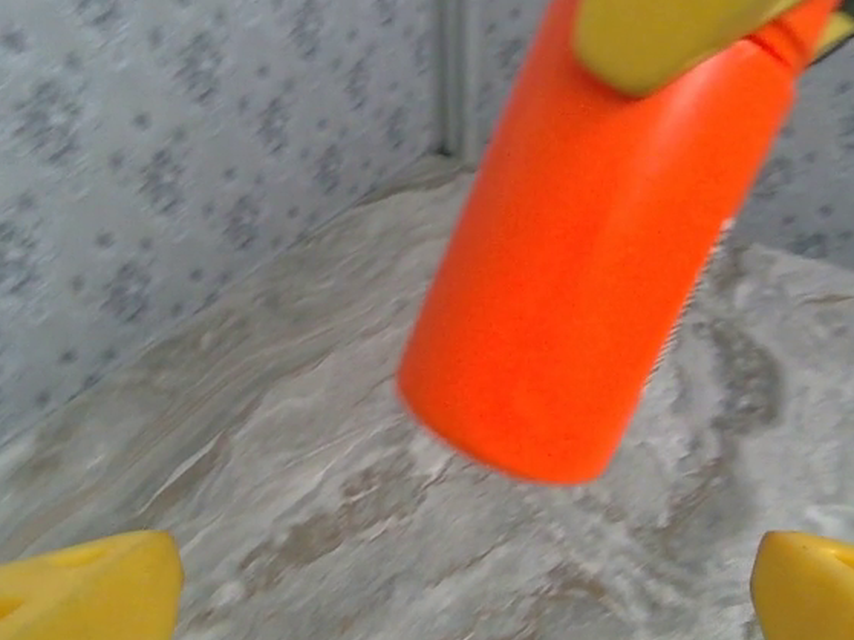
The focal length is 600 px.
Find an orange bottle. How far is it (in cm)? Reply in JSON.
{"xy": [573, 265], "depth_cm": 10.9}
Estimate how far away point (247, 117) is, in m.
0.488
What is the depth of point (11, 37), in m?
0.332
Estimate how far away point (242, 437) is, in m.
0.390
